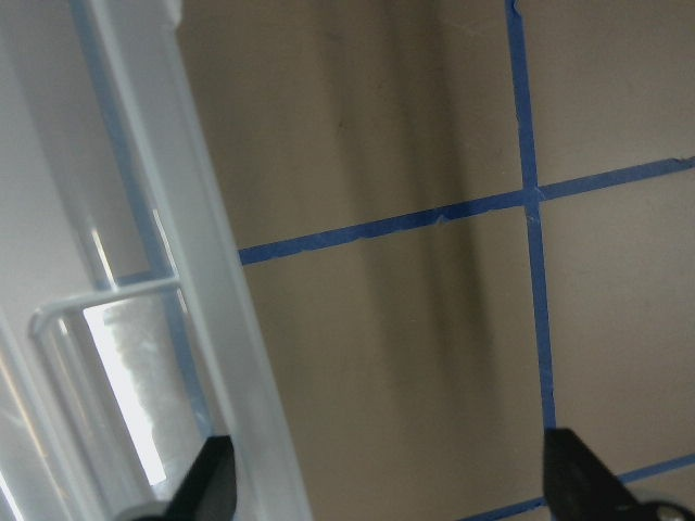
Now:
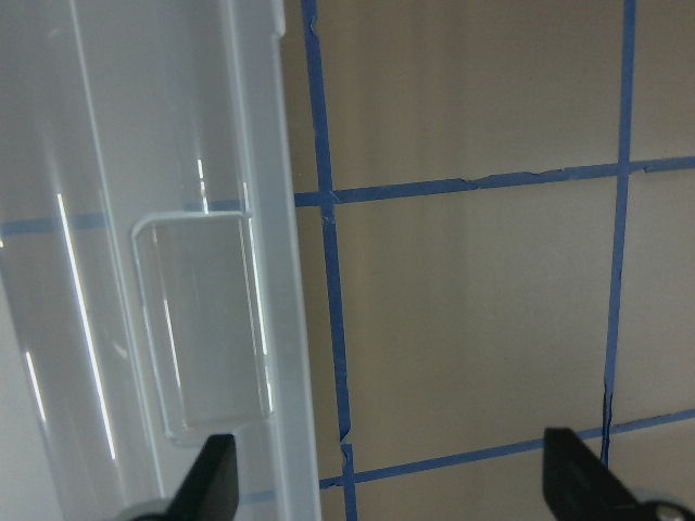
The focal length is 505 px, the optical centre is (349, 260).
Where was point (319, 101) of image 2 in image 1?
[523, 88]
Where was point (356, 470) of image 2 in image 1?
hidden
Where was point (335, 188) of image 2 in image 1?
[540, 183]
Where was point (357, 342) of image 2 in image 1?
[565, 351]
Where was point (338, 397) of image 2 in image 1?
[544, 413]
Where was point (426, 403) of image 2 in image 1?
[636, 410]
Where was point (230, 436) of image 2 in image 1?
on the gripper
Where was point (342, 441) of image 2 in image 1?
hidden
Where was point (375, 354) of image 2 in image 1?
[583, 362]
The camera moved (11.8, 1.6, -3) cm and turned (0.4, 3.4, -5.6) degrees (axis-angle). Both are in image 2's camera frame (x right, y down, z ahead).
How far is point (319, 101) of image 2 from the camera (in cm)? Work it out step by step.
In image 1: (523, 88)
Lens distortion: small
Corrected for the turn = (523, 88) rotated by (-0.4, -3.4, 5.6) degrees = (505, 111)
Shift in x = 505 - 319 = 186 px
Pixels from centre = 505 - 349 = 156 px
Depth = (focal length * move right - pixels from centre * move ahead) / shift = (505 * 11.8 - 156 * (-3)) / 186 = (5959 - (-468)) / 186 = 6427 / 186 = 34.6 cm
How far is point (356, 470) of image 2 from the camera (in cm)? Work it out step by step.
In image 1: hidden, so can't triangulate
Estimated depth ≈ 42.5 cm
